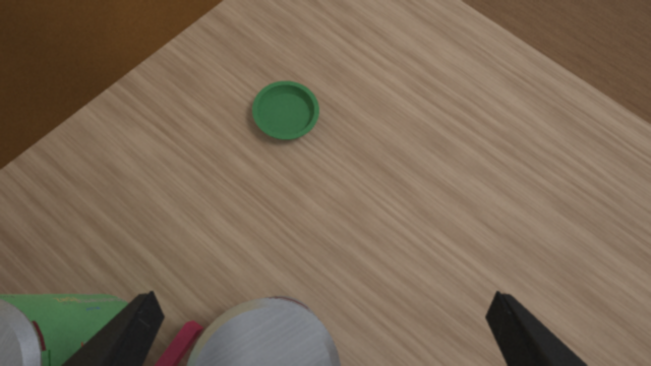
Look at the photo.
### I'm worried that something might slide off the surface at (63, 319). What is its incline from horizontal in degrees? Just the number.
90

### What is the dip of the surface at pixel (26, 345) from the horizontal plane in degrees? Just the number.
44

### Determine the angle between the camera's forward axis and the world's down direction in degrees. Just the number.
19

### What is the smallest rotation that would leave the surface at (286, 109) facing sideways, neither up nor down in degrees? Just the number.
90

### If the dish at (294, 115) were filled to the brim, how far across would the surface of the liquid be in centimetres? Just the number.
5

